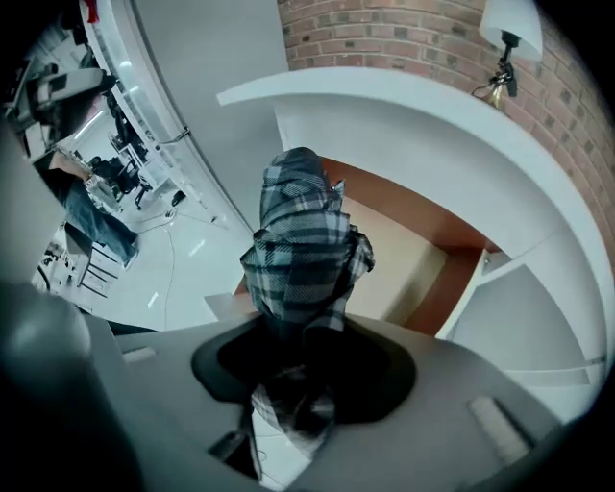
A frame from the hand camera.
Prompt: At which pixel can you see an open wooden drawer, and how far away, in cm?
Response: (407, 264), 22.6 centimetres

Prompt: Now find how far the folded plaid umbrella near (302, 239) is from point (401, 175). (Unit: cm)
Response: Approx. 12.2 centimetres

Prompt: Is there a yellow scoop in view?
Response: Nope

